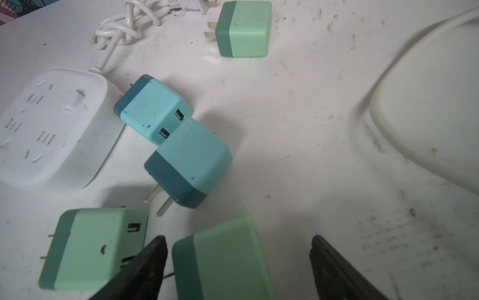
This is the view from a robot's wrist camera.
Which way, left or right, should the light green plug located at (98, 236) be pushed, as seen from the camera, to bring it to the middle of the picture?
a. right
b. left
a
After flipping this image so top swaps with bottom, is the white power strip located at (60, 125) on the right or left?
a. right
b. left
b
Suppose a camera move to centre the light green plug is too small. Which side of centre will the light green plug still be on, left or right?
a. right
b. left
b
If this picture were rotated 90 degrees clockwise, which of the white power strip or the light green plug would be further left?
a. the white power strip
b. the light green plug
b
